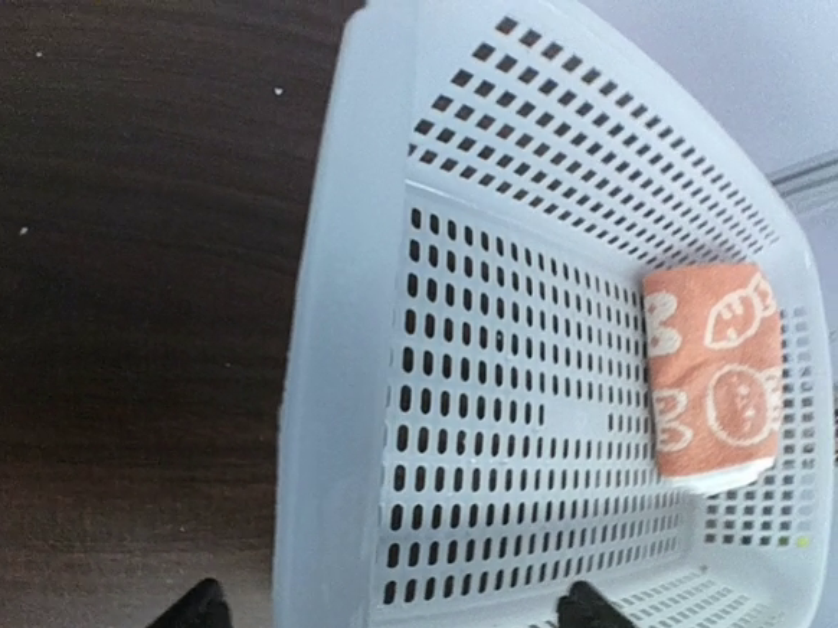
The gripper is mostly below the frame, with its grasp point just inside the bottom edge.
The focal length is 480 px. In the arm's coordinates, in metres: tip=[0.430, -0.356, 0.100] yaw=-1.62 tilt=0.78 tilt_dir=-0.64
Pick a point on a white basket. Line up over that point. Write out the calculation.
White basket: pixel (468, 471)
Going straight down, the gripper lands at: (280, 543)
Offset right in the image ≈ 0.079 m
Offset up in the image ≈ 0.027 m
Image right, in the arm's axes = (cos(yaw), sin(yaw)) = (cos(-1.62), sin(-1.62)) = (-0.049, -0.999)
Image up, in the arm's axes = (-sin(yaw), cos(yaw)) = (0.999, -0.049)
Move = offset right * image right + offset up * image up = 0.079 * (-0.049, -0.999) + 0.027 * (0.999, -0.049) = (0.023, -0.080) m
Goal = tip + move = (0.430, -0.356) + (0.023, -0.080) = (0.453, -0.436) m
Length of the move = sqrt(0.023^2 + (-0.080)^2) = 0.083 m
Lined up before moving (within 0.02 m)? 0.083 >= 0.02, so no
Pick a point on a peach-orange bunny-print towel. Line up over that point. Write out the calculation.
Peach-orange bunny-print towel: pixel (712, 316)
Going straight down, the gripper lands at: (280, 543)
Offset right in the image ≈ 0.227 m
Offset up in the image ≈ 0.108 m
Image right, in the arm's axes = (cos(yaw), sin(yaw)) = (cos(-1.62), sin(-1.62)) = (-0.049, -0.999)
Image up, in the arm's axes = (-sin(yaw), cos(yaw)) = (0.999, -0.049)
Move = offset right * image right + offset up * image up = 0.227 * (-0.049, -0.999) + 0.108 * (0.999, -0.049) = (0.097, -0.232) m
Goal = tip + move = (0.430, -0.356) + (0.097, -0.232) = (0.527, -0.588) m
Length of the move = sqrt(0.097^2 + (-0.232)^2) = 0.251 m
Lined up before moving (within 0.02 m)? 0.251 >= 0.02, so no
